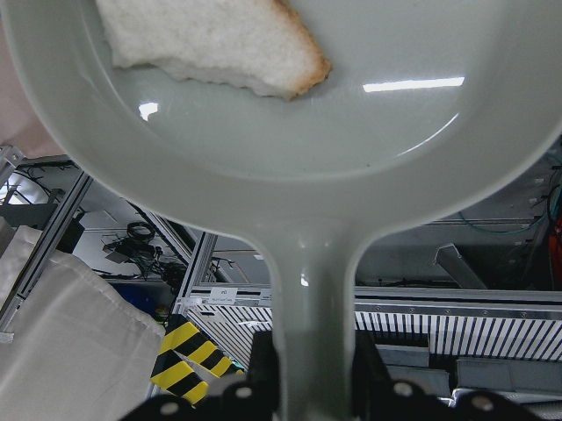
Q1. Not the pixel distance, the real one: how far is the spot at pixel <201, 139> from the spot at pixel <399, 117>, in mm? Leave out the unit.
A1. 93

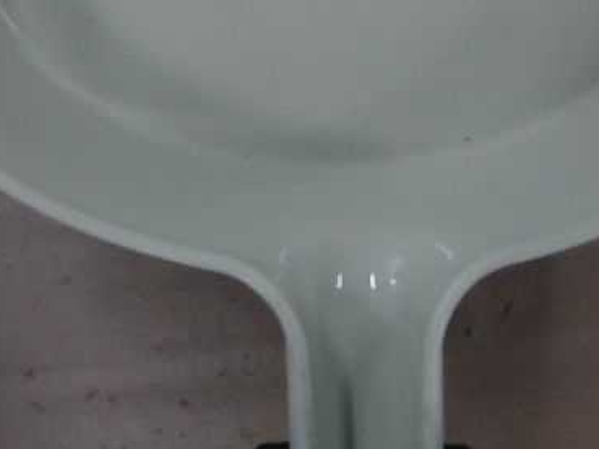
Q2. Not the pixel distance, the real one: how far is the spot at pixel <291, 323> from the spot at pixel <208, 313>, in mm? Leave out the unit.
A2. 85

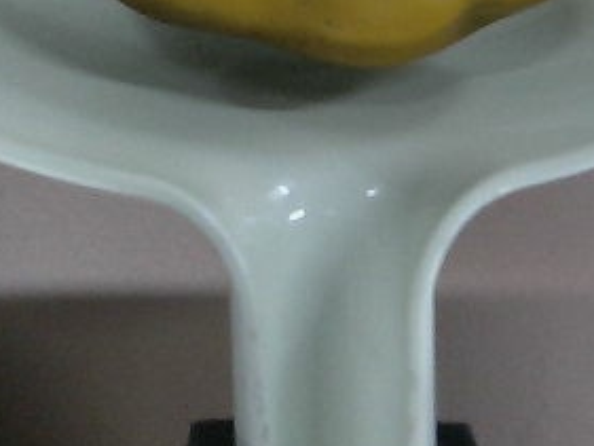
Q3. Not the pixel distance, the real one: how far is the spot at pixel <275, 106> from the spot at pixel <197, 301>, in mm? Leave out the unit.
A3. 66

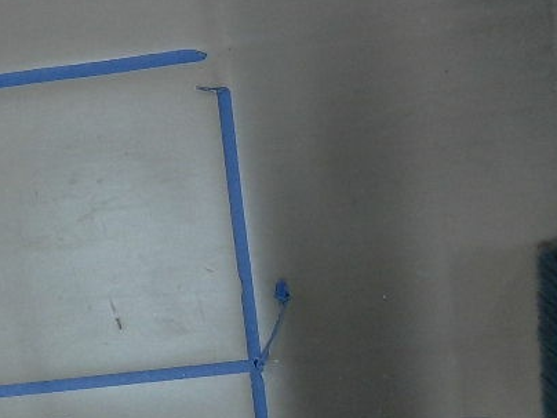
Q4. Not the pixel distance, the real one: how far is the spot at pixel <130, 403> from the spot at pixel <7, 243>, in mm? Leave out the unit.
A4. 157

